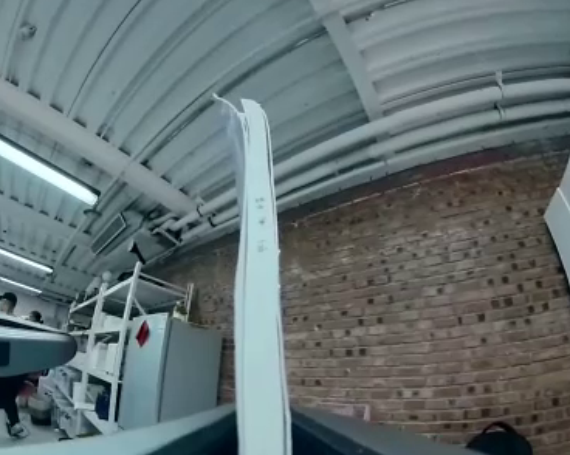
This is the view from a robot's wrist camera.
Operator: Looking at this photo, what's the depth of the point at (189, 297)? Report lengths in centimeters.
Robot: I'd say 210.0 centimeters.
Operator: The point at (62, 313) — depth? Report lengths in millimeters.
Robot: That's 3413 millimeters.
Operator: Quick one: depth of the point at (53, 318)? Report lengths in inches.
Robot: Its depth is about 126.7 inches.
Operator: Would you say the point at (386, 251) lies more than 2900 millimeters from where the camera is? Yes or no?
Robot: no
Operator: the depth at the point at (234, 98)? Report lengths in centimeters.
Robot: The depth is 163.1 centimeters.
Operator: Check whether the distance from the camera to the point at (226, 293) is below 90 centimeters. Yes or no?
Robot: no
